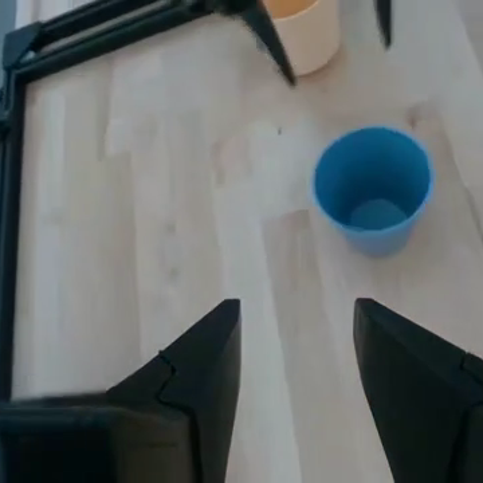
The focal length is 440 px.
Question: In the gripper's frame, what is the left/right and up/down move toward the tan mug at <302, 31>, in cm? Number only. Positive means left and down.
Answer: [-2.8, -10.4]

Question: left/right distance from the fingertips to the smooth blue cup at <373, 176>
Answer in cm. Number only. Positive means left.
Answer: -8.4

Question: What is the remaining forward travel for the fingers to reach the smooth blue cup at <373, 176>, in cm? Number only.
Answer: 26.3

